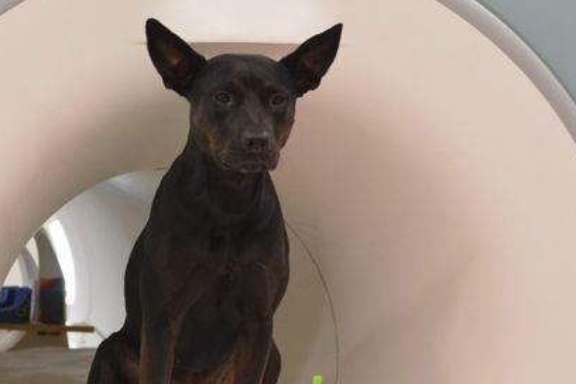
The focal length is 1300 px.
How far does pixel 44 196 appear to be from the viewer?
1791 millimetres

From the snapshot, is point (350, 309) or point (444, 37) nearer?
point (444, 37)

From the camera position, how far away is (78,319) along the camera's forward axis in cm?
363

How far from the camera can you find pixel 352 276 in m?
2.23

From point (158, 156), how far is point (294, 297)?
50 cm

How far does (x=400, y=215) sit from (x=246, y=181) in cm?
32

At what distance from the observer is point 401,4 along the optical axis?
174cm

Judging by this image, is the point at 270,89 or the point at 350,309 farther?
the point at 350,309

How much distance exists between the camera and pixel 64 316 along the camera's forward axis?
354 cm

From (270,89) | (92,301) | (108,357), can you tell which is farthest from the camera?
(92,301)

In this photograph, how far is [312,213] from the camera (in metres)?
2.28

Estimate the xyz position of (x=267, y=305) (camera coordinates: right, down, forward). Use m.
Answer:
(-0.03, 0.16, 1.88)

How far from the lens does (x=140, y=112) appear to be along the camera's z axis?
1.85 m

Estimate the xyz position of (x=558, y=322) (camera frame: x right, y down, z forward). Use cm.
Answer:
(37, 18, 180)

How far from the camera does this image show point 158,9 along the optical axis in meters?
1.68

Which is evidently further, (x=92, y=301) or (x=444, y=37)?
(x=92, y=301)

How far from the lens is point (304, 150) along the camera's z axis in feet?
6.90

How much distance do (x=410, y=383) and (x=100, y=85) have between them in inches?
28.5

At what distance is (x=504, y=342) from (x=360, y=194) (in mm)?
361

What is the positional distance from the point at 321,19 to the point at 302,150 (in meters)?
0.41

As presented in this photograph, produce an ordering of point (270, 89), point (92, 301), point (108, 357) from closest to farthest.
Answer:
point (270, 89), point (108, 357), point (92, 301)

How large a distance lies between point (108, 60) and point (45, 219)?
0.33 m

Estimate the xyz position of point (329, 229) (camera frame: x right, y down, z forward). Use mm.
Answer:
(72, 65, 2258)
